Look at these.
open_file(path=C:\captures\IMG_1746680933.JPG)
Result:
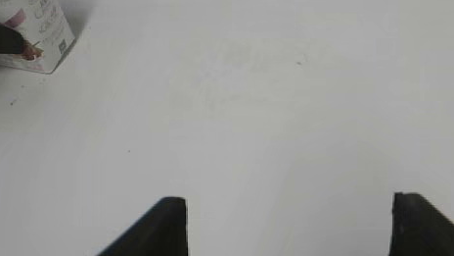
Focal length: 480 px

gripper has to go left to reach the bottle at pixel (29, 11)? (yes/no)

Yes.

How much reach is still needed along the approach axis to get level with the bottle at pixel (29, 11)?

Around 31.3 centimeters to go.

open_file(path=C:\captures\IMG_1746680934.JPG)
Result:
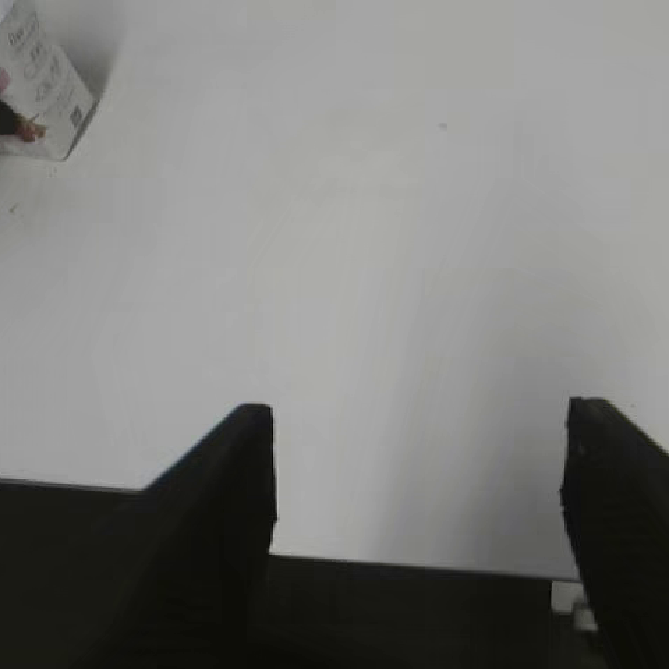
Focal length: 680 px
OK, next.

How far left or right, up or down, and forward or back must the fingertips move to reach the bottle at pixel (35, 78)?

Should be 20.4 centimeters left, 3.2 centimeters up and 30.0 centimeters forward.

